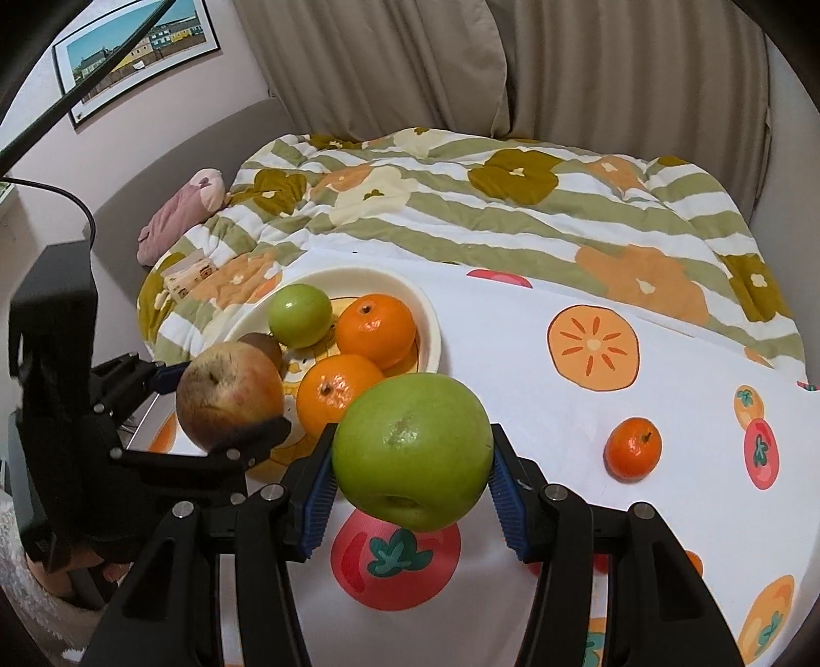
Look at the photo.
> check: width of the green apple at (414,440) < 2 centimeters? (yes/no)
no
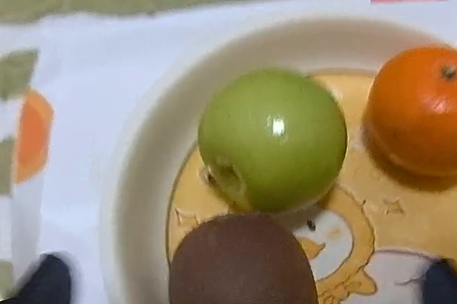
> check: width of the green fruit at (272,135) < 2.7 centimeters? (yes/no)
no
